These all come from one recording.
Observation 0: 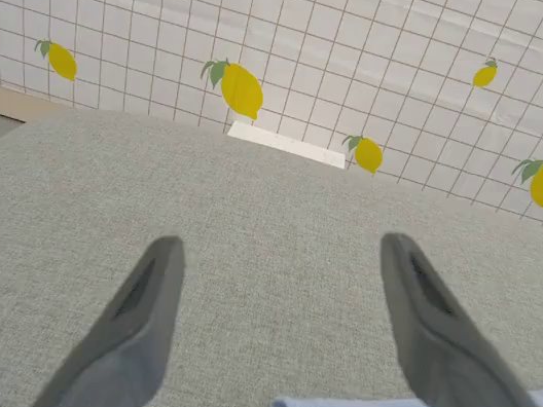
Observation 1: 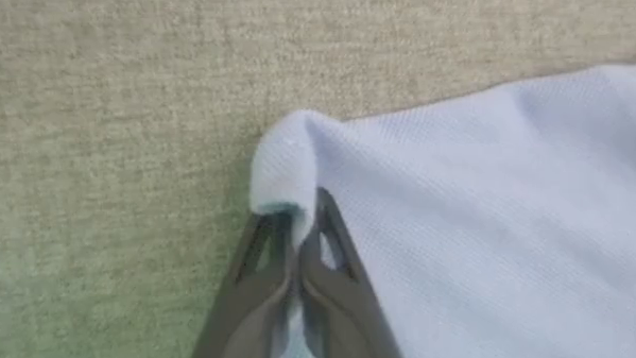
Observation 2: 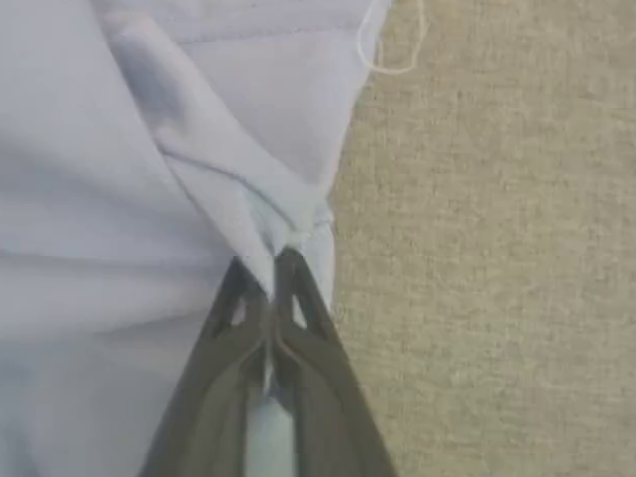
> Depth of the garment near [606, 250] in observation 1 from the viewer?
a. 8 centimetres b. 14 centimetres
b
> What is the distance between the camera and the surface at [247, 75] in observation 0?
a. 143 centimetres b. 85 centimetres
b
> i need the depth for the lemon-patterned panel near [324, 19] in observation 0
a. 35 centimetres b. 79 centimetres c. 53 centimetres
b
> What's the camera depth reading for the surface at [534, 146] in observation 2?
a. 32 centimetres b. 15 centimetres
b
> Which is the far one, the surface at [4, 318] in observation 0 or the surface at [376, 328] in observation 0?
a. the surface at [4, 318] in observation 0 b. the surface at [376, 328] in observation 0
b
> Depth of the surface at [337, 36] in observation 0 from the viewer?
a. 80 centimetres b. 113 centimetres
a
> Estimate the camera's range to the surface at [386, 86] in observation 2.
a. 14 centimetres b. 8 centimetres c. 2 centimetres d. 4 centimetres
a
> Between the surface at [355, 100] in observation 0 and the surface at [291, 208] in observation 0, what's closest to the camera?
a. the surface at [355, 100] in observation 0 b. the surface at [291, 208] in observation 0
b
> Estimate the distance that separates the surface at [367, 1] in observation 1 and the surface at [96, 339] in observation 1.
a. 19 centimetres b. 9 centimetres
b
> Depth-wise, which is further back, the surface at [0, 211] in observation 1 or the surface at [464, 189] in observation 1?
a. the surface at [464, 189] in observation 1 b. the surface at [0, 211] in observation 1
a
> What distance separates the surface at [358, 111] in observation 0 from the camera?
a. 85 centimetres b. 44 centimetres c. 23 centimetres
a
